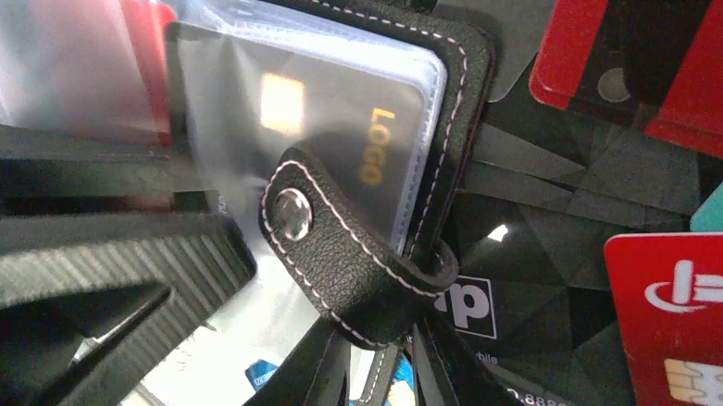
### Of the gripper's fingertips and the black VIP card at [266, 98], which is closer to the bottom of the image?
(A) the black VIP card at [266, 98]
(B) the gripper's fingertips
B

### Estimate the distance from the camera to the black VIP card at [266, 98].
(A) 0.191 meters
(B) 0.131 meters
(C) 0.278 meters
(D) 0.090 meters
D

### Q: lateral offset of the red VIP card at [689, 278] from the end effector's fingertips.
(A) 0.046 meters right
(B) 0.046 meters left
A

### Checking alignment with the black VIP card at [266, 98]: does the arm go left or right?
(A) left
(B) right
A

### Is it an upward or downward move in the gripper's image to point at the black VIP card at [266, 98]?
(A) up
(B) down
A

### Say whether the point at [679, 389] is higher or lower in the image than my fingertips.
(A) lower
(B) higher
A

